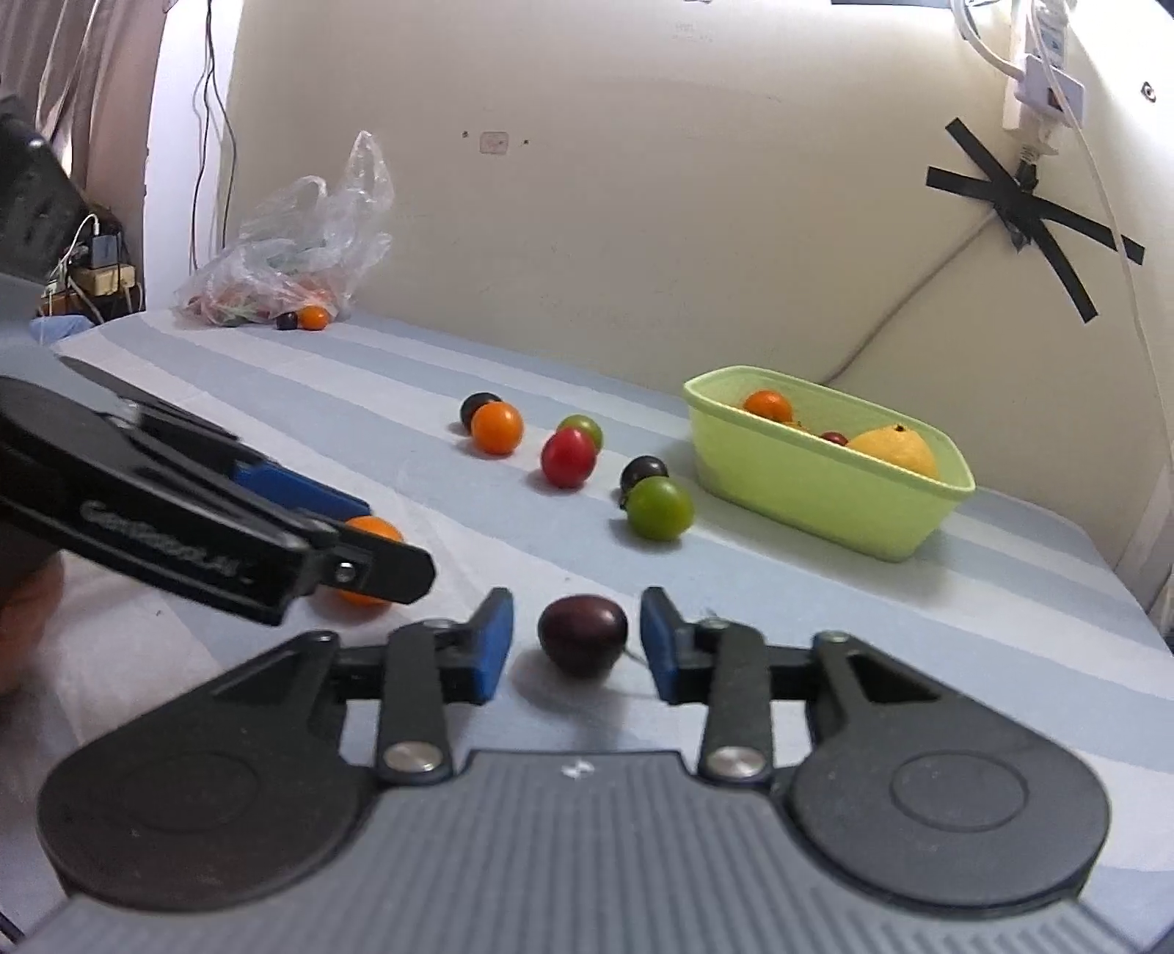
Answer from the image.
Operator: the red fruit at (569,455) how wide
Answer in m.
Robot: 0.027m
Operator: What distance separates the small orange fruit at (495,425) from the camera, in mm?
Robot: 291mm
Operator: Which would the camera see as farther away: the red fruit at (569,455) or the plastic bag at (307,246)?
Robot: the plastic bag
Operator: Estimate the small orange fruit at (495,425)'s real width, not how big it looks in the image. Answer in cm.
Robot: 2.9cm
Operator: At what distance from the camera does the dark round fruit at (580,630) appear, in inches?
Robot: 5.5in
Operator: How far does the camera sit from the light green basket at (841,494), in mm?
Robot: 243mm
